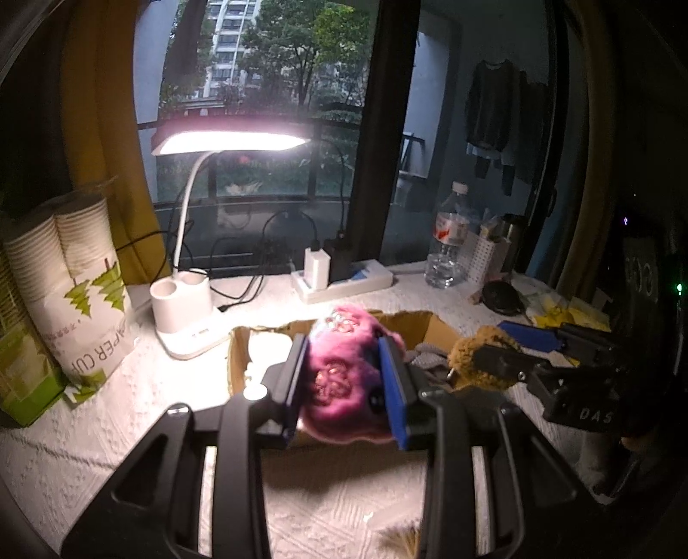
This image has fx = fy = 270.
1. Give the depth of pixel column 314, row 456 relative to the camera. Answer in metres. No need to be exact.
0.21
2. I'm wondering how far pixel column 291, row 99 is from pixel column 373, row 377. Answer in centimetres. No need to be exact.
52
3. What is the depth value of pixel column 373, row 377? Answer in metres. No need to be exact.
0.10
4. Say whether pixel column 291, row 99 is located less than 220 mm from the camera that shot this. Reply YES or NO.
NO
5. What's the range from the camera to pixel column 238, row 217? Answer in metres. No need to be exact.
0.49
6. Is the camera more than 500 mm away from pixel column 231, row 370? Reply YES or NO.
NO
